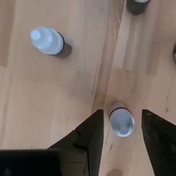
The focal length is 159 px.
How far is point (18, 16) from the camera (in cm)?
13.8
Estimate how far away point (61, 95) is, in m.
0.14
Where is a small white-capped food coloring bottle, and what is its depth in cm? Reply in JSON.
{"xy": [121, 120], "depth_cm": 10.6}
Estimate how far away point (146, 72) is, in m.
0.14
